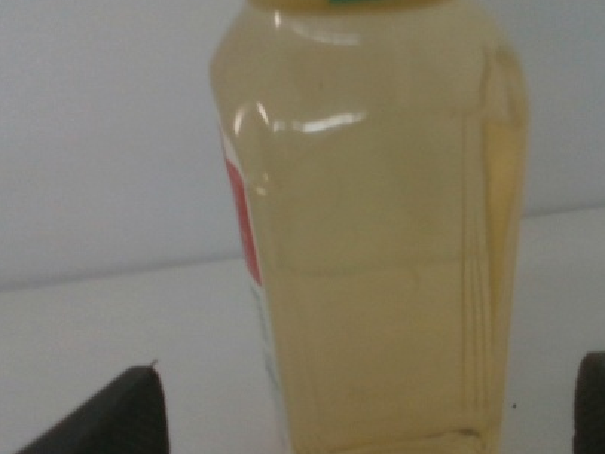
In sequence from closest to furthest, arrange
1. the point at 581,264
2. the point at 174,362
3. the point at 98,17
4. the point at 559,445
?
the point at 559,445
the point at 98,17
the point at 174,362
the point at 581,264

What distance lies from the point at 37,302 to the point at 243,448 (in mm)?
130

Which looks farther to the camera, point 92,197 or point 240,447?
point 92,197

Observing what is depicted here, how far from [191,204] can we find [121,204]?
28 millimetres

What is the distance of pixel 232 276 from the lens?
0.320m

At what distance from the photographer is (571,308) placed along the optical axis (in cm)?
28.1

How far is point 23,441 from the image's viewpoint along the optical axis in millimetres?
247

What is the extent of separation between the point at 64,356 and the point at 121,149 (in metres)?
0.087

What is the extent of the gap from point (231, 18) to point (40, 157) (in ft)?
0.309

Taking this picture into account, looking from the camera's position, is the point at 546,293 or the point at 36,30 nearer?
the point at 36,30

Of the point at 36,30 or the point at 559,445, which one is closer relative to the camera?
the point at 559,445

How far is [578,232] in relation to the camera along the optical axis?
12.18 inches

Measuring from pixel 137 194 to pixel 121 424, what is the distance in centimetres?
19.6

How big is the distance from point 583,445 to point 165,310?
219 mm

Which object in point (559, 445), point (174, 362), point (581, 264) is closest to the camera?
point (559, 445)

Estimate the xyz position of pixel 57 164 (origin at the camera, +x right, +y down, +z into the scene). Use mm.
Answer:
(-98, -25, 278)

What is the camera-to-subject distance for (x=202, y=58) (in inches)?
10.26

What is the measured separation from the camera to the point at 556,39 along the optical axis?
261mm

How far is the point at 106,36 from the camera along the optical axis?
0.823ft

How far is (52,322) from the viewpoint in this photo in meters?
0.296

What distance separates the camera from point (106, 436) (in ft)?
0.312

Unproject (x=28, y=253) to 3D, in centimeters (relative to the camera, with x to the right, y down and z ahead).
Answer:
(-11.8, 1.2, 30.1)

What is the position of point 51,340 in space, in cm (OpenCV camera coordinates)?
(-10.4, 4.7, 28.8)
